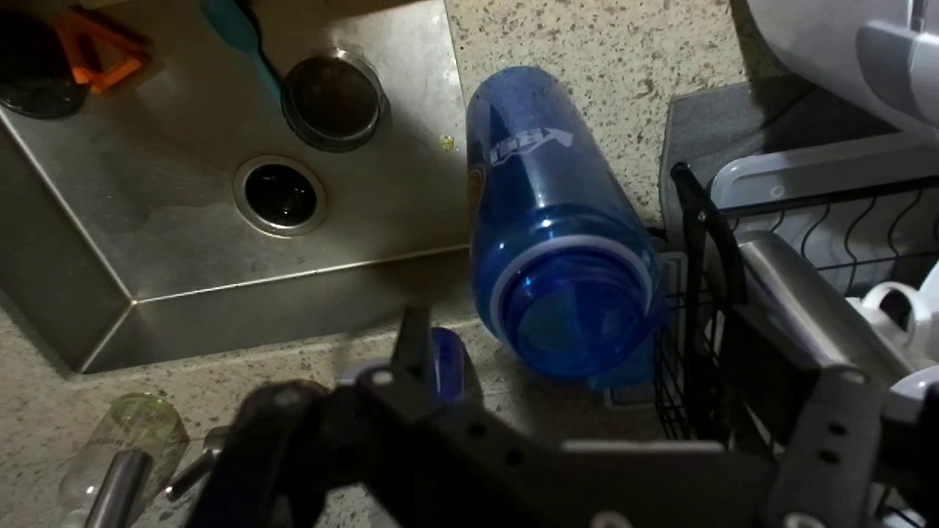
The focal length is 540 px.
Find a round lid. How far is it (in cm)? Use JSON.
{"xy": [575, 294], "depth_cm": 23.2}
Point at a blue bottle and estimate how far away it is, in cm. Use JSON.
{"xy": [565, 261], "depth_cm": 23.4}
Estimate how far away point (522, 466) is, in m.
0.083
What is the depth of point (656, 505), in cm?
8.3
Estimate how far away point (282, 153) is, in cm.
65.0
